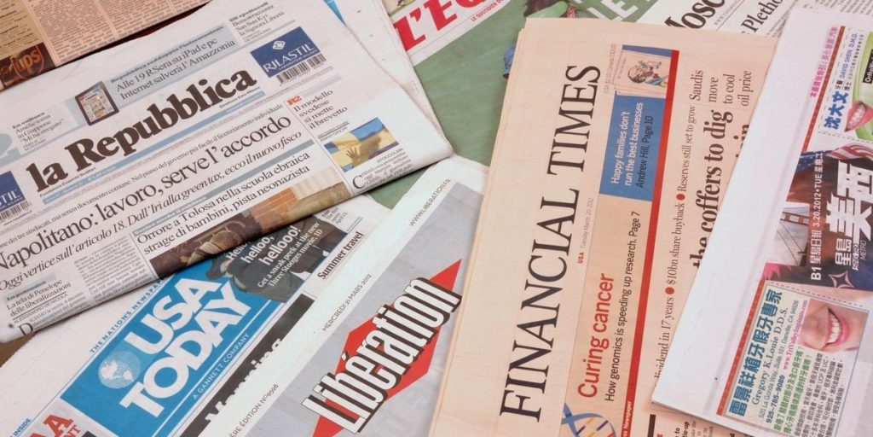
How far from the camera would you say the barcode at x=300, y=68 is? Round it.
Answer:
It's roughly 33 inches from the lens.
